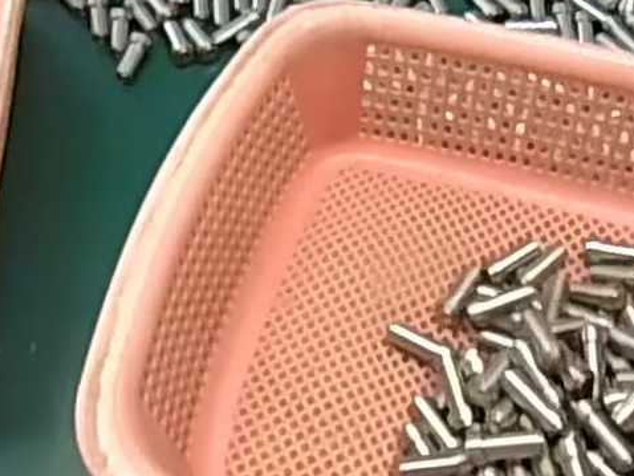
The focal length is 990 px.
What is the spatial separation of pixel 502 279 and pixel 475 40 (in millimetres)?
97

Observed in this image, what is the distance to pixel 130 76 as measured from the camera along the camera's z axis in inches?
18.84

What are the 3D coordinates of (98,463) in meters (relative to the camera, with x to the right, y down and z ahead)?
(-0.062, 0.064, 0.297)

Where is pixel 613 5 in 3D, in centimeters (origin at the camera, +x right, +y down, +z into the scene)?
(15.3, -12.0, 49.6)

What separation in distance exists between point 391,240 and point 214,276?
3.31 inches

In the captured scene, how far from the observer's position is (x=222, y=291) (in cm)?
38.3

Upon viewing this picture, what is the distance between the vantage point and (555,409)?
1.152ft

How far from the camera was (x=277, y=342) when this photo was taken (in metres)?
0.391

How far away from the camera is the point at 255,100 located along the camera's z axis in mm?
373

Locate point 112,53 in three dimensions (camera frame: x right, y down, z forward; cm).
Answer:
(-10.0, -9.0, 48.6)

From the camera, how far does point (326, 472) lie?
368 millimetres

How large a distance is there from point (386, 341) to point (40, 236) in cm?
15.7

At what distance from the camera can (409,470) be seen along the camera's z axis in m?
0.351

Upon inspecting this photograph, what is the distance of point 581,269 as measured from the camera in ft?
1.340

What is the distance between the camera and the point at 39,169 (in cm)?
44.7

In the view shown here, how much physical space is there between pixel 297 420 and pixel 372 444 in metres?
0.029
